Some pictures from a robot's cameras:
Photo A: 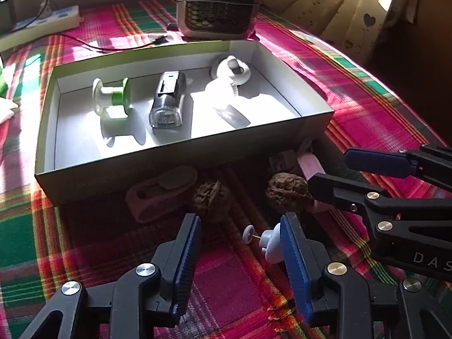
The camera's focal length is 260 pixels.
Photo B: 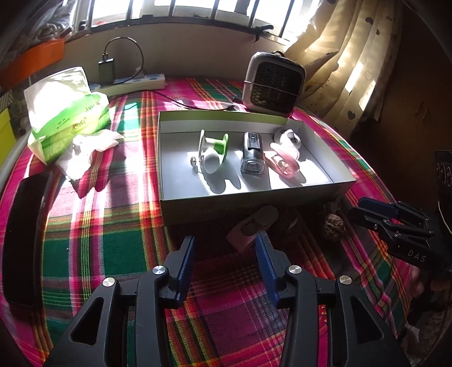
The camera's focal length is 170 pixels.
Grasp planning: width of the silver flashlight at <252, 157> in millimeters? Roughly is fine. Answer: Around 23 mm, I'd say.
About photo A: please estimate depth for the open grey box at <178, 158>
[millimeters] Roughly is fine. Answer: 168 mm.
